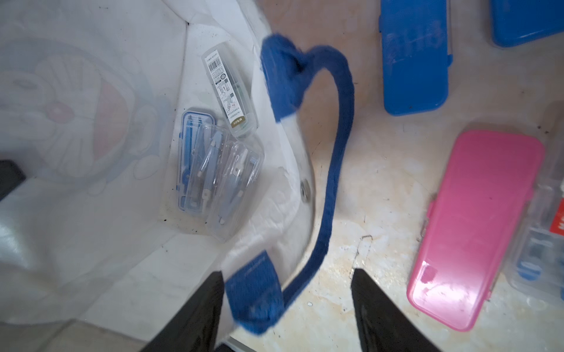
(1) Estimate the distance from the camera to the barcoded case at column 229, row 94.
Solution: 27.0 centimetres
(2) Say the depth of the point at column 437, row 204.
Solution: 18.2 centimetres
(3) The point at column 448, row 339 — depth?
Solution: 18.4 centimetres
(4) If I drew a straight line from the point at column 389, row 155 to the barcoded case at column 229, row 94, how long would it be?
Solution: 21.2 centimetres
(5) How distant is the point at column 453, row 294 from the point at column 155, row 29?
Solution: 43.9 centimetres
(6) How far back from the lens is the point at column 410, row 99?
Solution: 18.7 centimetres
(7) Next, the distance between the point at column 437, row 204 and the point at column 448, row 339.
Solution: 11.9 centimetres
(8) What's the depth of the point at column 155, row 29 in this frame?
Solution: 26.4 centimetres
